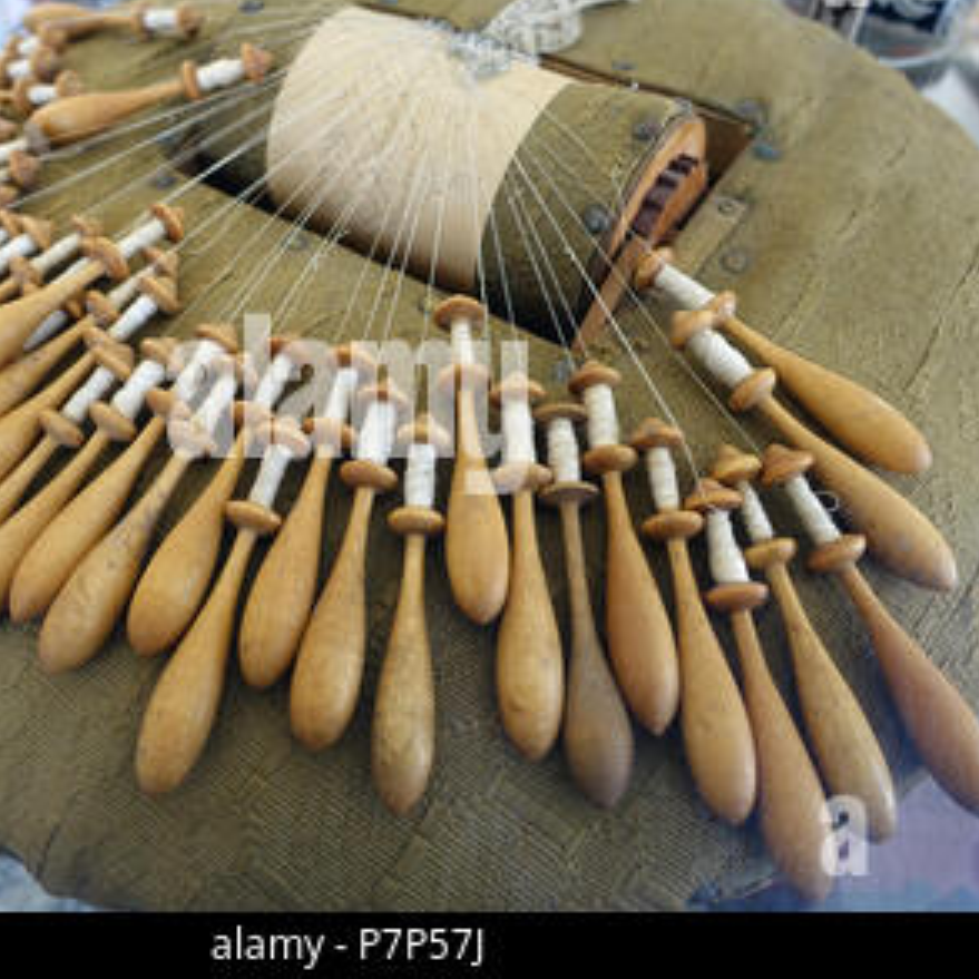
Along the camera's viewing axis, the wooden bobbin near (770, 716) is 266 millimeters out.
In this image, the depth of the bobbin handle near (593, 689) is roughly 267 millimeters.
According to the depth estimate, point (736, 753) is 258 millimeters from the camera.
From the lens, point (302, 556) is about 290 millimeters away.
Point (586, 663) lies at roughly 271 millimeters from the camera.
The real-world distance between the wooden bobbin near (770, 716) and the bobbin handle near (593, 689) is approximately 41 millimeters.
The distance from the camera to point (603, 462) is 309 millimeters.
